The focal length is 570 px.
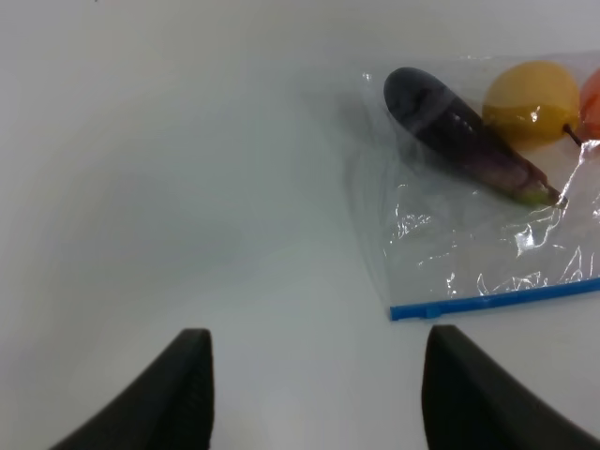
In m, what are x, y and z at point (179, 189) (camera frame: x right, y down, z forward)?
(-0.084, -0.026, 0.383)

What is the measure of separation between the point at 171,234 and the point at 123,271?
0.122 feet

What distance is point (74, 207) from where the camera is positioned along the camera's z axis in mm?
371

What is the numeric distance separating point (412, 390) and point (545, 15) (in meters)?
0.353

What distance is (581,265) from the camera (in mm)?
370

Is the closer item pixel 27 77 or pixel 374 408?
pixel 374 408

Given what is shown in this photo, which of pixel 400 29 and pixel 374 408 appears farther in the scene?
pixel 400 29

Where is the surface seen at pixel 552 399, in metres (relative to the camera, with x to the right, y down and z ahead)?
(0.138, 0.096, 0.321)

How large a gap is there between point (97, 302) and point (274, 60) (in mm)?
235

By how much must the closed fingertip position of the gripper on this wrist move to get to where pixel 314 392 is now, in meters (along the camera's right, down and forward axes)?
(0.002, 0.060, 0.189)

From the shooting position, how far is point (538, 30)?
18.75 inches

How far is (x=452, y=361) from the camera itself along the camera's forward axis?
0.103 m

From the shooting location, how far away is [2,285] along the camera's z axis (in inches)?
13.35

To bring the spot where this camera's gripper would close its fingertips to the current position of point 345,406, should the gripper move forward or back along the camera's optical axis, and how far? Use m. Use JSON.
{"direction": "forward", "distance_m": 0.186}

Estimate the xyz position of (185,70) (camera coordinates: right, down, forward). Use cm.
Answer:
(-9.3, -12.3, 44.7)

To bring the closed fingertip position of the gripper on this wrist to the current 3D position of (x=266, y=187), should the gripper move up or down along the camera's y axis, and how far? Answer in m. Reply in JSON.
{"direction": "up", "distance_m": 0.058}

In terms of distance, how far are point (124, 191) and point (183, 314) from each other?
0.100m

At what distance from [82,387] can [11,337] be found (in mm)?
52

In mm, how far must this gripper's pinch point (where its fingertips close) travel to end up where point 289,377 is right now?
201

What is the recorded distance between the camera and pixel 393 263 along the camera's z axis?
1.186 ft

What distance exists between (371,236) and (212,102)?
0.161 metres

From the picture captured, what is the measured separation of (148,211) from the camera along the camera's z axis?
14.66 inches

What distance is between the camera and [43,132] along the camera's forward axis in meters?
0.405

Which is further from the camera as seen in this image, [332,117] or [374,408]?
[332,117]

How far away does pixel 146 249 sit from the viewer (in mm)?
357
